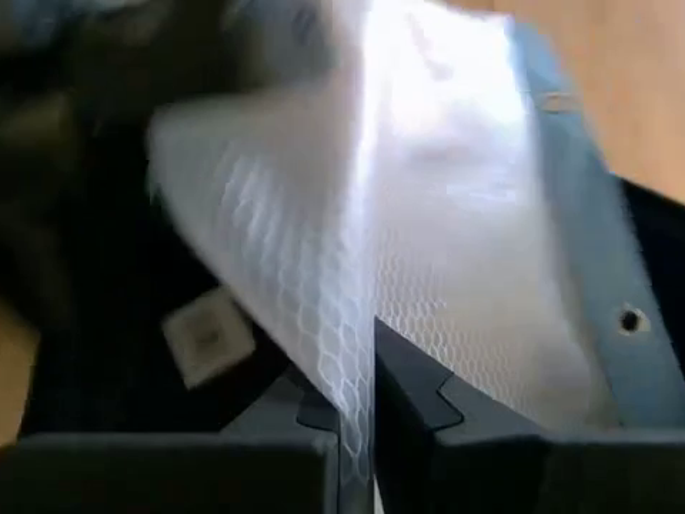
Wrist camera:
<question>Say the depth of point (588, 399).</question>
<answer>about 189 mm</answer>
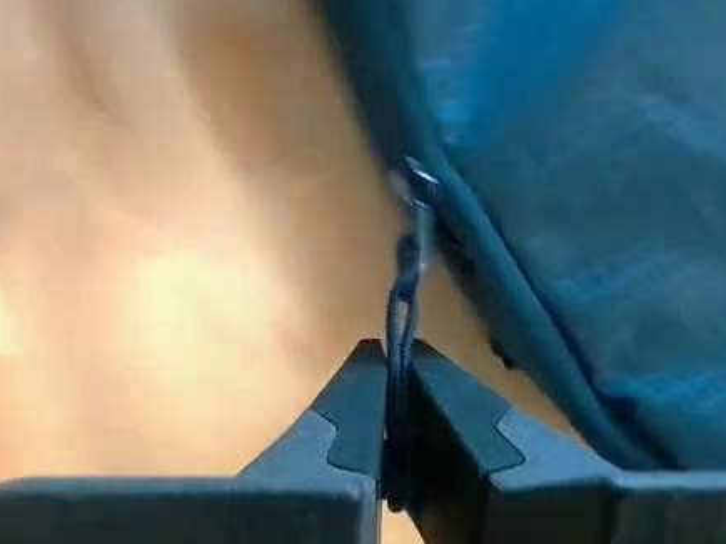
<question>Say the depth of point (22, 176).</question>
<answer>about 177 mm</answer>
